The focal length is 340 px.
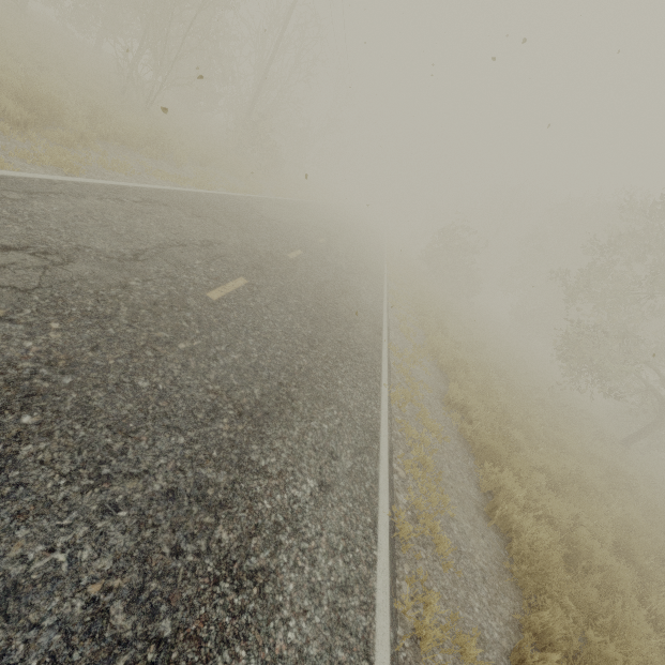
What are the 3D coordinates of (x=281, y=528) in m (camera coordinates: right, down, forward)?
(-0.47, 1.80, 3.16)

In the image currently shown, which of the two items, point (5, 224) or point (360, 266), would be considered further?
point (360, 266)

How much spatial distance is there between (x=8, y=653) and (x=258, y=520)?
166 centimetres

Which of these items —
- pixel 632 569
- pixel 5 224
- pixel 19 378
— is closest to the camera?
pixel 19 378

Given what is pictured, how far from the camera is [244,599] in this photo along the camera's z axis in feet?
8.34

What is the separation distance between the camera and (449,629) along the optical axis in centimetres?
352

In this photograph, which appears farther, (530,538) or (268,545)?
(530,538)

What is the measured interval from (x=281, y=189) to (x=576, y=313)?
29.7 meters

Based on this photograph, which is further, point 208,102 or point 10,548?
point 208,102

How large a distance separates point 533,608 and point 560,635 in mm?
635

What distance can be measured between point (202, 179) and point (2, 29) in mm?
8455

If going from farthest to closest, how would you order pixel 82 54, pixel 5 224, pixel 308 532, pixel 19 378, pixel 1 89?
pixel 82 54 → pixel 1 89 → pixel 5 224 → pixel 308 532 → pixel 19 378

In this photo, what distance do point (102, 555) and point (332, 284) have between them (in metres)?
9.08

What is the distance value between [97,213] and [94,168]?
3099 millimetres

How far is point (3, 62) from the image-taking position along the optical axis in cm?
935

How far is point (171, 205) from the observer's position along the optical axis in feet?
27.2

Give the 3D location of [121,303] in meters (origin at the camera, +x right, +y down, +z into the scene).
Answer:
(-2.63, -0.36, 4.29)

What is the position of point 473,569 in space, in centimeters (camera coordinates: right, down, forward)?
(188, 314, 455)

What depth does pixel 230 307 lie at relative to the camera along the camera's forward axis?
578 cm

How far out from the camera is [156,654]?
2039mm

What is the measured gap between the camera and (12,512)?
7.06 ft

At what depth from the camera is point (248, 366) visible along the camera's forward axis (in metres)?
4.78

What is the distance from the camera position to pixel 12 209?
4.65 metres
